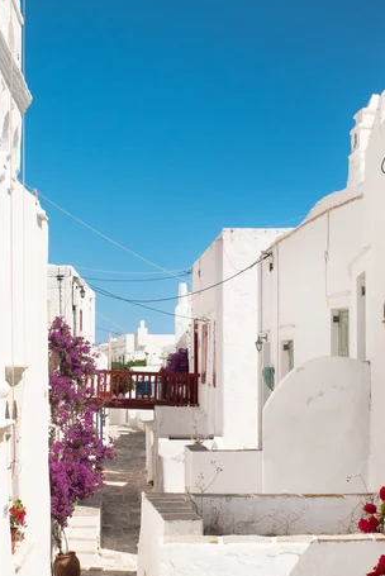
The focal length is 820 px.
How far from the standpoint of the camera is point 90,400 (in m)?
14.5

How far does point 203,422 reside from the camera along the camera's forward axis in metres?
19.3

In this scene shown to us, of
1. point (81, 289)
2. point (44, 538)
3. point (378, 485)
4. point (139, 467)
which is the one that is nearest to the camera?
point (378, 485)

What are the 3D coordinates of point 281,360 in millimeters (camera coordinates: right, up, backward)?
(1429, -1156, -13006)

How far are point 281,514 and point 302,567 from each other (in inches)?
46.5

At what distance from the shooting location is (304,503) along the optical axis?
5.52 meters

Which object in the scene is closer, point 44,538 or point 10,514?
point 10,514

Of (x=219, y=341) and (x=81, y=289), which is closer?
(x=219, y=341)

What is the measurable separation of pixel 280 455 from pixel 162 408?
40.4 ft

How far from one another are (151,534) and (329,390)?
99.7 inches

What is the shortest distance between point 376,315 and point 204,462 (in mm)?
5102

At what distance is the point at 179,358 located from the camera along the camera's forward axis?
25.3m

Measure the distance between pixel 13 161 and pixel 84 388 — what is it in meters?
7.31

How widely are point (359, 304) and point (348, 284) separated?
2.38 feet

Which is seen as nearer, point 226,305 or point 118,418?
point 226,305

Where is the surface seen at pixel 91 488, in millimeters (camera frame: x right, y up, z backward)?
(-1589, -3159, -12863)

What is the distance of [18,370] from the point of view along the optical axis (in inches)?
296

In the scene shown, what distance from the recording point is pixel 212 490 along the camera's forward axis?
36.0 ft

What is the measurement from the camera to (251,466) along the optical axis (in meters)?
11.0

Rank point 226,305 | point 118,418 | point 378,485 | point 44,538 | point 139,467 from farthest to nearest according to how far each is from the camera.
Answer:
point 118,418 > point 139,467 > point 226,305 > point 44,538 > point 378,485

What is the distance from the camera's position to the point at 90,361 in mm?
14490

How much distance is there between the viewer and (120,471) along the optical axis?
23.9 meters

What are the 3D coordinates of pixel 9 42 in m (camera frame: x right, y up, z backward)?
(-1.74, 2.33, -7.85)
